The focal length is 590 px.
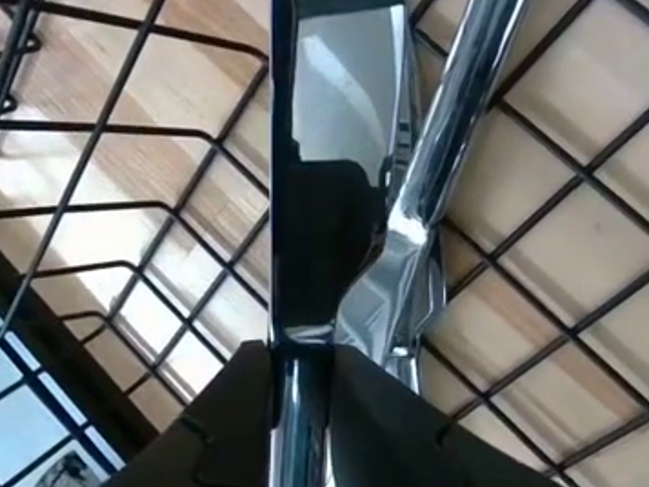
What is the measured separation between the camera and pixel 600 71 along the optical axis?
0.129 m

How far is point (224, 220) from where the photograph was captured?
0.584ft

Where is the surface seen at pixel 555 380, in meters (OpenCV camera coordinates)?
(0.057, 0.035, 0.152)

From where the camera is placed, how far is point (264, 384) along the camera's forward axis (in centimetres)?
8.3

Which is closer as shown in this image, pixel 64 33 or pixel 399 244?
pixel 399 244

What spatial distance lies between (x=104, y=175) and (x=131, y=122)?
0.023 metres

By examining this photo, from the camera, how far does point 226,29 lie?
0.160 meters

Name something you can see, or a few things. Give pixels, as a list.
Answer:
- silver utensil [288, 195]

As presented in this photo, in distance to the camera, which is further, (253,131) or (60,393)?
(60,393)

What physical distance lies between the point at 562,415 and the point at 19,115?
196 millimetres

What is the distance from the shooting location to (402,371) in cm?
15.3

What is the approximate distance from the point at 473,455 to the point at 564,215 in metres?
0.088

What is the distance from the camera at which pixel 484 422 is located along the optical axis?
0.535ft

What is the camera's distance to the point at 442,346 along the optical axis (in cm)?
16.2

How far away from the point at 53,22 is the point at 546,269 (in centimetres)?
16.2

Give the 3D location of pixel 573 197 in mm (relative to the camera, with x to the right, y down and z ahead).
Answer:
(55, -10, 137)

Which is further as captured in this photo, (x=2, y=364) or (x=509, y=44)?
(x=2, y=364)

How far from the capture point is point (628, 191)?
0.133 m
